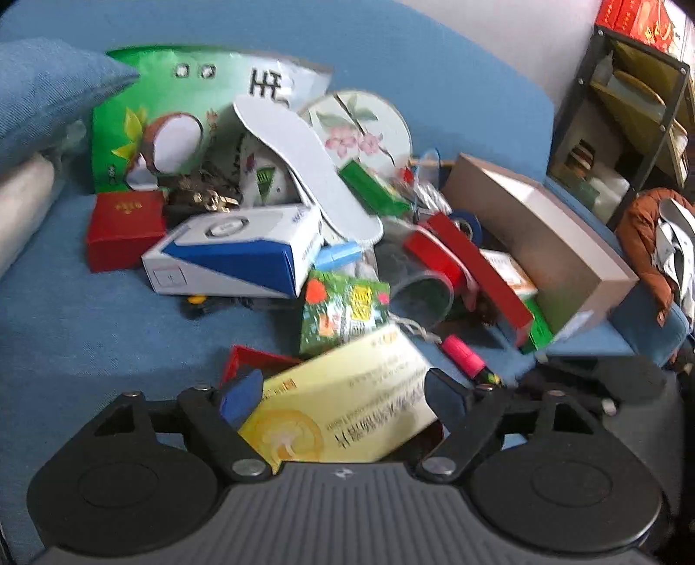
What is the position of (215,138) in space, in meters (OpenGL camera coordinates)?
(-0.149, 0.183, -0.328)

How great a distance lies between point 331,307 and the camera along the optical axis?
0.215 m

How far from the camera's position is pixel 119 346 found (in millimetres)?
174

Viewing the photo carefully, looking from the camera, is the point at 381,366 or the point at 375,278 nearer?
the point at 381,366

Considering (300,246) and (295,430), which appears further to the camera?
(300,246)

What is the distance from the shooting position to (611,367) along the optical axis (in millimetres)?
134

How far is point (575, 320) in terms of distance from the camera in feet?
1.089

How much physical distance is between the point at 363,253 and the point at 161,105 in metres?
0.277

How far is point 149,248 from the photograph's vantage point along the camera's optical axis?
22.0 cm

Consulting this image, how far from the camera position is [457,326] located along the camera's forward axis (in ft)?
1.022

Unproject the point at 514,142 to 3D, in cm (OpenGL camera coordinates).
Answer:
(34.5, 30.4, -53.1)

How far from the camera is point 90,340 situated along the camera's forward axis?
0.550ft

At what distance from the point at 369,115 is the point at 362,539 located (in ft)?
1.508

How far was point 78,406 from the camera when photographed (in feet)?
0.440

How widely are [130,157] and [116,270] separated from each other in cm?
15.8

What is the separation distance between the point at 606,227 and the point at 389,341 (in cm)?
67.9

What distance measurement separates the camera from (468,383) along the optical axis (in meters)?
0.254

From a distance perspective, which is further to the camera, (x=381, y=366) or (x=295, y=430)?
(x=381, y=366)

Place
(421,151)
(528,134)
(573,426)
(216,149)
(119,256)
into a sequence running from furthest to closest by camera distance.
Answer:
(528,134), (421,151), (216,149), (119,256), (573,426)

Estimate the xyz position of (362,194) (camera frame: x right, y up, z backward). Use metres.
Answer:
(0.019, 0.093, -0.292)

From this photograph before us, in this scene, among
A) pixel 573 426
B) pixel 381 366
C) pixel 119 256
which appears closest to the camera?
pixel 573 426

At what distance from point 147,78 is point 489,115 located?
54.1cm

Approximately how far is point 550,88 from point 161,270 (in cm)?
91.3
